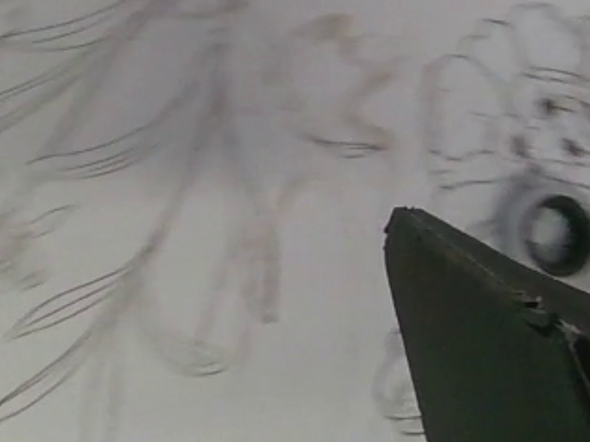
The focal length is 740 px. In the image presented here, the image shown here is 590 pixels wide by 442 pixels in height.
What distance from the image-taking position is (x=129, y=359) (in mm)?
240

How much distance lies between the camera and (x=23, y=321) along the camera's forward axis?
0.759ft

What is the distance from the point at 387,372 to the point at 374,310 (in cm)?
2.1

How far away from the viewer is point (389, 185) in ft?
0.87

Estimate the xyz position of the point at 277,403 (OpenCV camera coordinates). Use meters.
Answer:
(-0.007, 0.060, 0.253)

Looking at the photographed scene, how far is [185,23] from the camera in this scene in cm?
24.7

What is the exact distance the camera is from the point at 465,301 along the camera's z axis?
11.7 centimetres

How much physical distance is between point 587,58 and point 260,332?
16.0 cm

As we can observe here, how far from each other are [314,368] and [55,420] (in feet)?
0.28

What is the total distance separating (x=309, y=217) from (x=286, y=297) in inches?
1.11

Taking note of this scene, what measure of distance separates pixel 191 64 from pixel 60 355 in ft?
0.35

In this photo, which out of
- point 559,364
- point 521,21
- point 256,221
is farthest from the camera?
point 521,21

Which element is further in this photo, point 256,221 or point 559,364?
point 256,221

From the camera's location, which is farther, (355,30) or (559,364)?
(355,30)

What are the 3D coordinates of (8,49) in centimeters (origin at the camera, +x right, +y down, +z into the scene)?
(-9.6, -5.7, 23.1)

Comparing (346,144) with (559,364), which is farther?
(346,144)

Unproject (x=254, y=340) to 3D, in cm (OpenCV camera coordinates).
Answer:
(-1.4, 3.9, 25.1)

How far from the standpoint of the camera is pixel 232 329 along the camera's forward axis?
249 millimetres

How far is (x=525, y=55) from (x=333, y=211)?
9.5cm

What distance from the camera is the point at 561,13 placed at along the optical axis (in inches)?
11.22

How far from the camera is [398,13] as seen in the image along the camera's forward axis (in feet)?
0.88

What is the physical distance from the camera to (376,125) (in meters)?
0.26

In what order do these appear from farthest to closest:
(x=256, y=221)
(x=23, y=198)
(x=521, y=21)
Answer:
(x=521, y=21) > (x=256, y=221) > (x=23, y=198)
